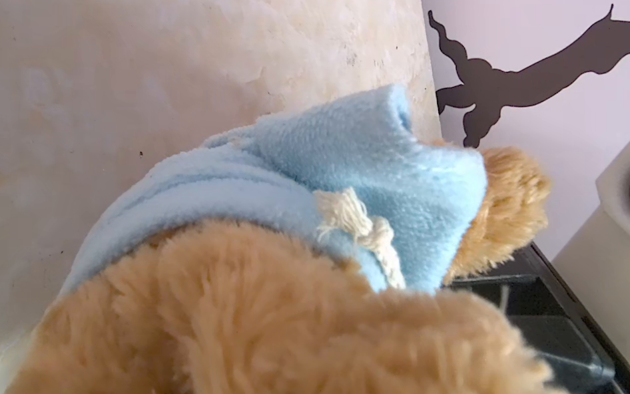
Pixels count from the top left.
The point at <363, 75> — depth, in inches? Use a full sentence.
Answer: Judging by eye, the point at <363, 75> is 18 inches from the camera.
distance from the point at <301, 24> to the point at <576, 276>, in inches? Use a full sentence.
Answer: Going straight from the point at <301, 24> to the point at <576, 276> covers 10 inches.
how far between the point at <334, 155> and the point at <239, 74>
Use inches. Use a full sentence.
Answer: distance from the point at <334, 155> to the point at <239, 74> is roughly 8 inches
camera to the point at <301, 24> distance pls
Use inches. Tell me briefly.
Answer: The point at <301, 24> is at a depth of 14 inches.
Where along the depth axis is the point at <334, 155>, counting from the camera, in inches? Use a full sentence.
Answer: The distance from the camera to the point at <334, 155> is 4 inches.
